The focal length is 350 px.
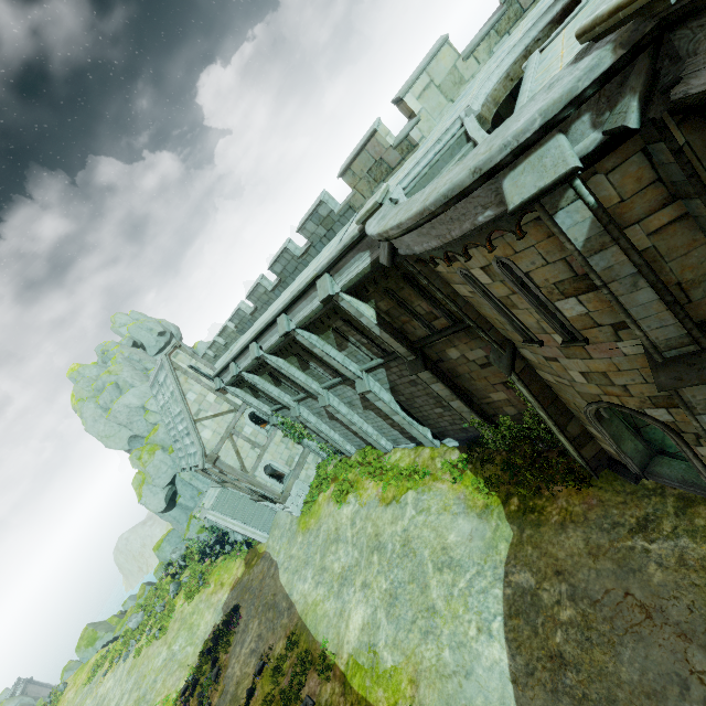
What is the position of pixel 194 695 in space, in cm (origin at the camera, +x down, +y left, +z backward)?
(2092, 967, -2156)

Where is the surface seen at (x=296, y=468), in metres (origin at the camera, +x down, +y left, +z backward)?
(8.22, 4.05, -25.17)

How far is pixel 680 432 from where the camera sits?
7609 mm

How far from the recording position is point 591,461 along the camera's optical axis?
36.1ft

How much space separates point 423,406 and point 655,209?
40.5ft

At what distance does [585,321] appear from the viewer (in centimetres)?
657

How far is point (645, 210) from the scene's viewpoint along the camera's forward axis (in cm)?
477

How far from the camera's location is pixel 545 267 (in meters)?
6.00

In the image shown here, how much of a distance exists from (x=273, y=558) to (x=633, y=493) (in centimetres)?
2174

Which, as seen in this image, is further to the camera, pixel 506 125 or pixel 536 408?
pixel 536 408

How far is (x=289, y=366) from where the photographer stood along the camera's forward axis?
18.4 m

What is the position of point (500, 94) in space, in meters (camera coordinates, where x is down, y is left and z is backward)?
(-6.50, -3.70, -8.87)

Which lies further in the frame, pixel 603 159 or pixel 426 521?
pixel 426 521

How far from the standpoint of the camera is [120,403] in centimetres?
3425

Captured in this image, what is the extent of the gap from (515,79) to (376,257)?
549 centimetres

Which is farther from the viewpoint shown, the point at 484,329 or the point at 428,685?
the point at 428,685

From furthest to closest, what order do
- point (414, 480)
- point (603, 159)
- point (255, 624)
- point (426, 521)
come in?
point (255, 624), point (414, 480), point (426, 521), point (603, 159)

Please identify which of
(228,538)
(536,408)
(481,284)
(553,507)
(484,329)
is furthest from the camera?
(228,538)

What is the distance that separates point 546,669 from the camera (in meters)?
9.28

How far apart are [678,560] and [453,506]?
7.31m

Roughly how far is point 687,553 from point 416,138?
44.4 feet

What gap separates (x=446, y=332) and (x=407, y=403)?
5507 mm

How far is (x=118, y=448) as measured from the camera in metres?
35.8
